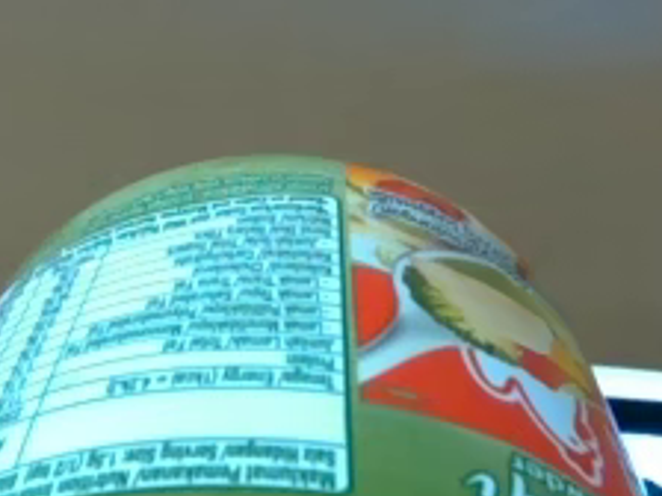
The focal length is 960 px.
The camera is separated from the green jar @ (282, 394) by 2.6 inches.
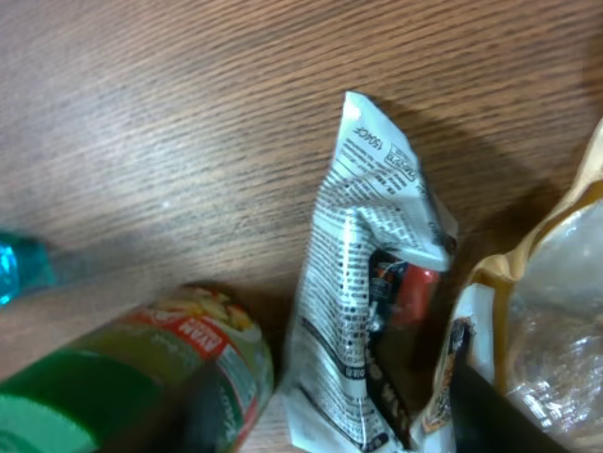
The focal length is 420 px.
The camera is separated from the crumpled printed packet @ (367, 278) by 4.6 inches.
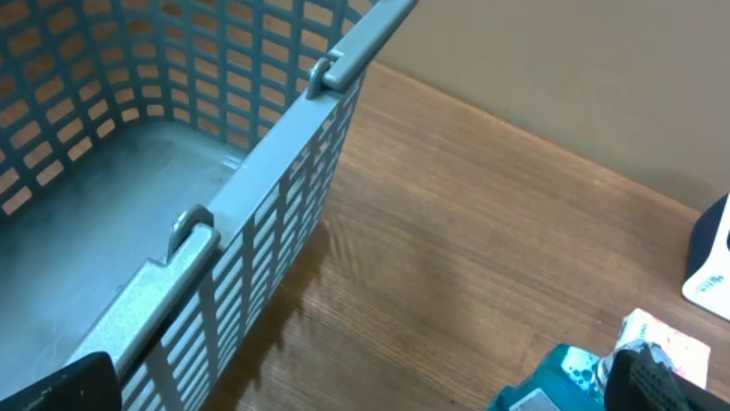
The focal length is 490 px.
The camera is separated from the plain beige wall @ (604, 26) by 21.3 inches.
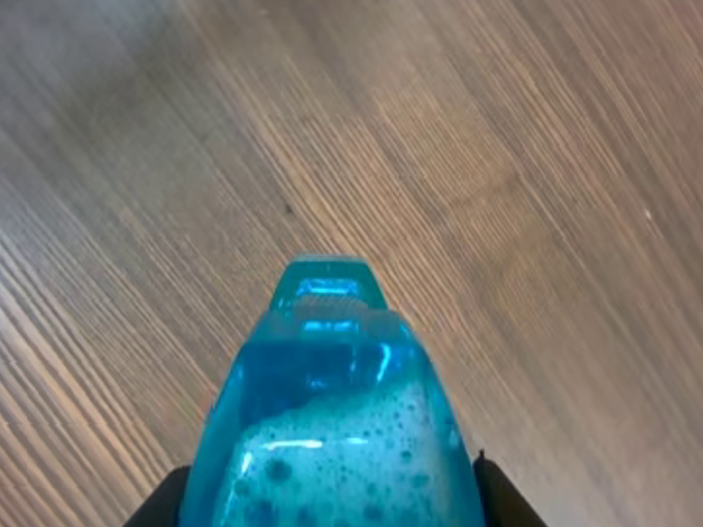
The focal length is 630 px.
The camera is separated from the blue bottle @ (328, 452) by 2.8 inches.
